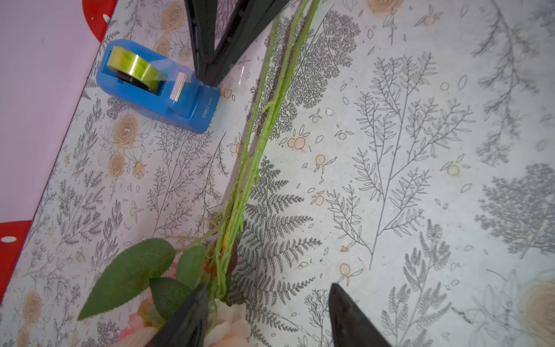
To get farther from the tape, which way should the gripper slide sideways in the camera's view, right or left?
Right
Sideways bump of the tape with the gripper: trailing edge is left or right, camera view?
Right
